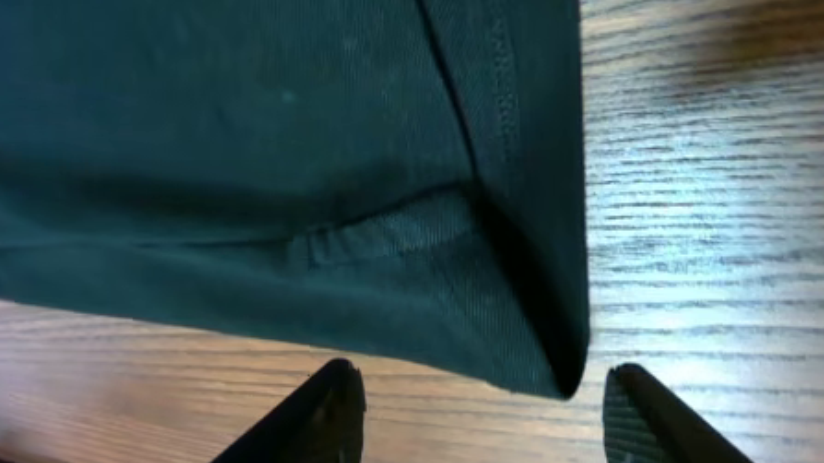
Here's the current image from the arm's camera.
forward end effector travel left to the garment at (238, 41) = 8 cm
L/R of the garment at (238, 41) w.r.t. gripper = left
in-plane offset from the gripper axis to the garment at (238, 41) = left 6 cm / up 4 cm
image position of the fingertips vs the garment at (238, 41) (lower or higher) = lower
